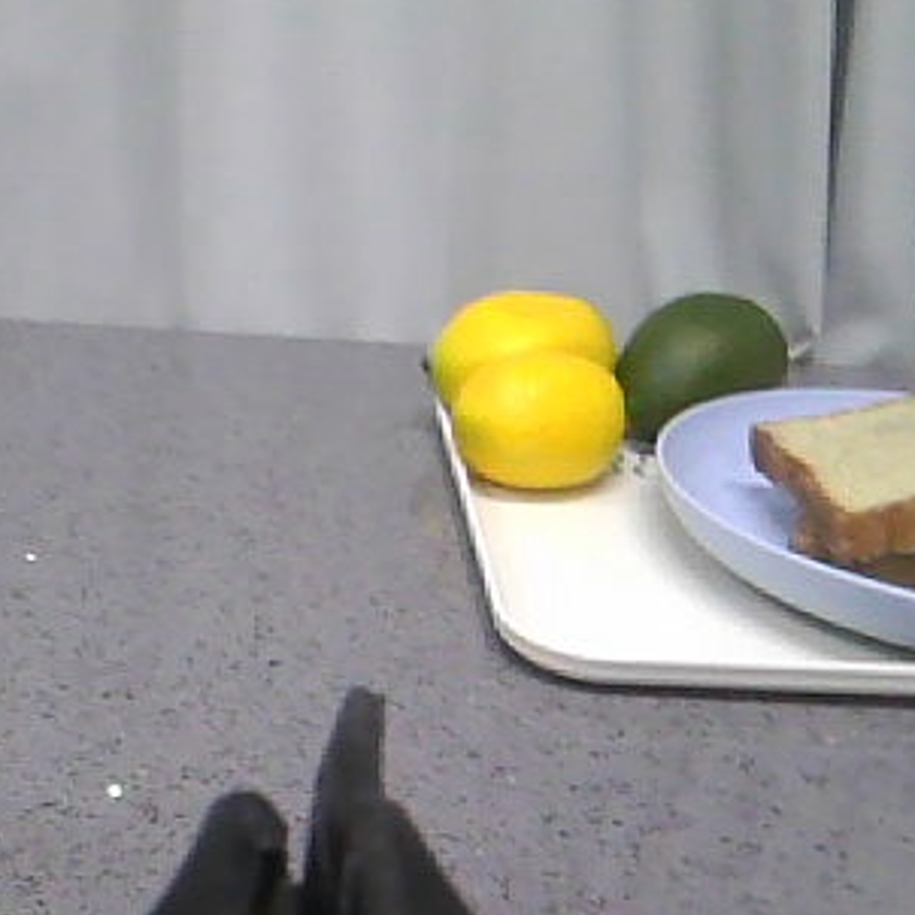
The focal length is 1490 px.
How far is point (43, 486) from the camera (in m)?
0.596
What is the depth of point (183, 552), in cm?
54.9
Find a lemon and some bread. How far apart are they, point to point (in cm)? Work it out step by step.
Lemon: pixel (540, 419), depth ≈ 57.9 cm
Bread: pixel (910, 474), depth ≈ 51.1 cm
Difference in the image plane ≈ 11.8 cm
Depth difference = 57.9 − 51.1 = 6.8 cm
Total distance = √(difference in the image plane² + depth difference²) = √(11.8² + 6.8²) = 13.6 cm
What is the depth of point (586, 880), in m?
0.392
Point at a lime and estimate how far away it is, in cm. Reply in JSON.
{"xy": [701, 346], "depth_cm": 63.4}
